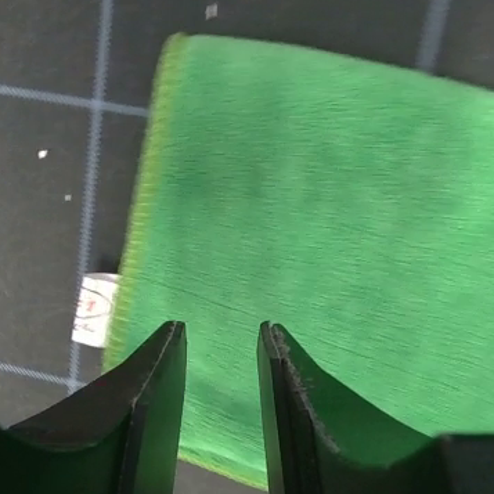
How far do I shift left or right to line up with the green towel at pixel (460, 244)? Right by 7.1 centimetres
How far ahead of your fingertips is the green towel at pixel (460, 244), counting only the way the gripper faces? Roughly 2.8 centimetres
